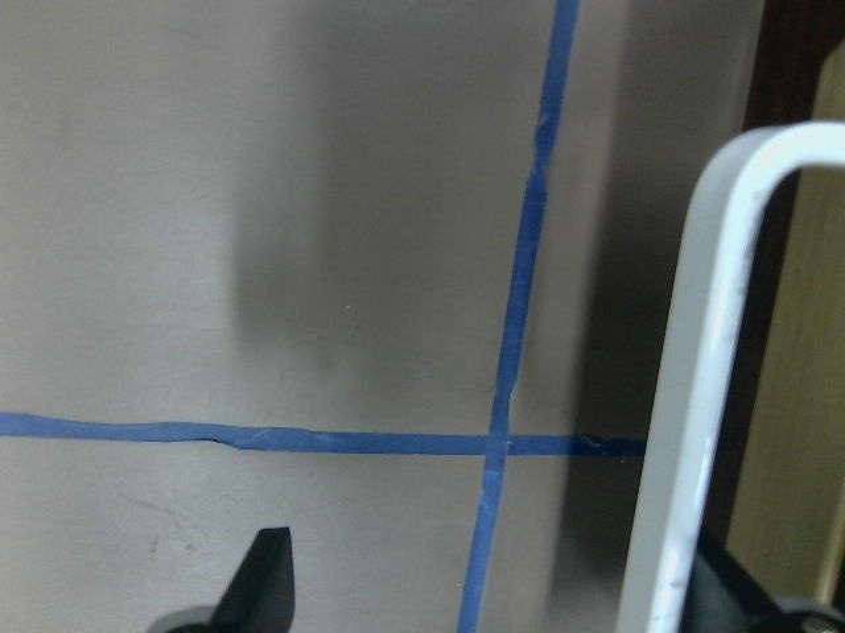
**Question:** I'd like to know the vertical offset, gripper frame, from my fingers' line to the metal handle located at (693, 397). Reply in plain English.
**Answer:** In the gripper frame, the metal handle located at (693, 397)'s up/down displacement from the approach line is 3.9cm up.

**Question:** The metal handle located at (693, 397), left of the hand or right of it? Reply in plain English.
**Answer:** Aligning the TCP with the metal handle located at (693, 397) requires a shift to the right.

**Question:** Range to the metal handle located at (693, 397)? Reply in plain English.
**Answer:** The metal handle located at (693, 397) lies at roughly 15.1cm from the camera.

